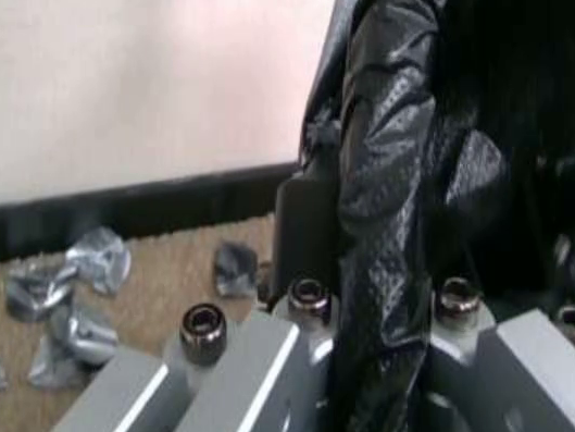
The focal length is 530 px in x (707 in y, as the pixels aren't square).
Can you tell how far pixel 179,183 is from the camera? Roughly 20.8 inches from the viewpoint.
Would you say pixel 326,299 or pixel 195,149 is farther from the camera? Pixel 195,149, it's more distant.
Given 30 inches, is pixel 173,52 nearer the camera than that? Yes
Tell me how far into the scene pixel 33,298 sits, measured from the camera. I'd say 19.3 inches.
